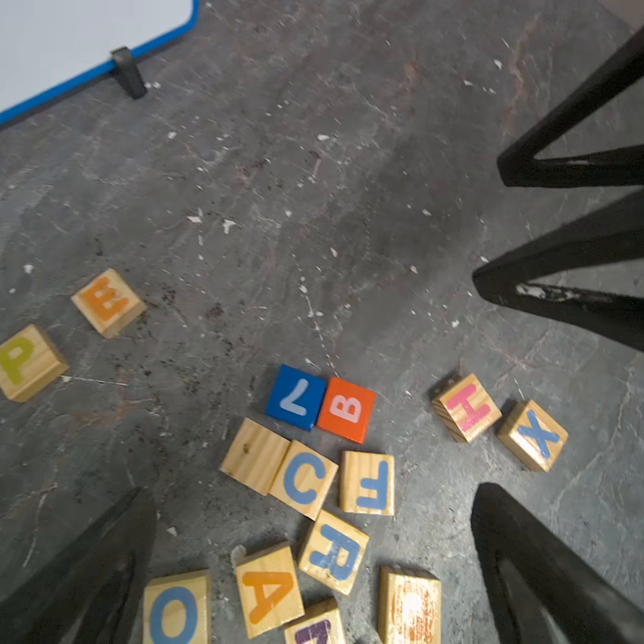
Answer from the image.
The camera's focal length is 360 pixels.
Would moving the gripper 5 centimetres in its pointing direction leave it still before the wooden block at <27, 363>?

Yes

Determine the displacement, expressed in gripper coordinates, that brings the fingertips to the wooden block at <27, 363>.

Left: 16.4 centimetres, down: 3.2 centimetres, forward: 10.8 centimetres

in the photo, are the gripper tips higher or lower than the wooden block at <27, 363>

Lower

